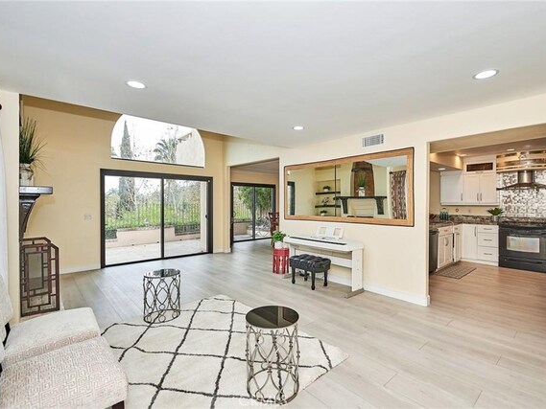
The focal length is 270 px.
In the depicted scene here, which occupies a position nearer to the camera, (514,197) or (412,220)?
(412,220)

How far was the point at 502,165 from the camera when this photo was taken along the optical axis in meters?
5.90

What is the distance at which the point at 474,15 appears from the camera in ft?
5.11

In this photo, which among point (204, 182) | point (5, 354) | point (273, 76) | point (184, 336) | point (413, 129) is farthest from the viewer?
point (204, 182)

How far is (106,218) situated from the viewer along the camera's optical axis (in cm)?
592

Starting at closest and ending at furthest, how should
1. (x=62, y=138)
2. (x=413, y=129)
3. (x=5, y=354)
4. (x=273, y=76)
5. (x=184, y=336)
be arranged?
1. (x=5, y=354)
2. (x=273, y=76)
3. (x=184, y=336)
4. (x=413, y=129)
5. (x=62, y=138)

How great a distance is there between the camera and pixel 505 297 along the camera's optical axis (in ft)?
12.5

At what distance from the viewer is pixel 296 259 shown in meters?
4.65

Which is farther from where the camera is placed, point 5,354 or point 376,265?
point 376,265

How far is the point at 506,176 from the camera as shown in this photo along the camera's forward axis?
19.5 ft

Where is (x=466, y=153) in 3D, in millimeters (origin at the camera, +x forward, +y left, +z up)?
(6047, -4503, 1177)

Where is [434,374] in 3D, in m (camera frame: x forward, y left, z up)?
(2.15, -1.32, -1.39)

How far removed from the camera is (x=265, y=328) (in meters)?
1.90

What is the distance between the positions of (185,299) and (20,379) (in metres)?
2.55

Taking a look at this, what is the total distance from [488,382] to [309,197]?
3807mm

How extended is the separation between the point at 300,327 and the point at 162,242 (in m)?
4.70

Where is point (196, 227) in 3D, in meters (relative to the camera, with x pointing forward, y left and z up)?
(7.32, 2.04, -0.62)

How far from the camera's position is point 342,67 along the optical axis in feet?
7.25

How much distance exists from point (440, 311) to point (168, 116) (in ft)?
14.2

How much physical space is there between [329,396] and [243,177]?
791cm

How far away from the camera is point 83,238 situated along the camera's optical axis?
5596 millimetres

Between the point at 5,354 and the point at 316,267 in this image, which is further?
the point at 316,267

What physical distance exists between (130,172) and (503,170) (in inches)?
330
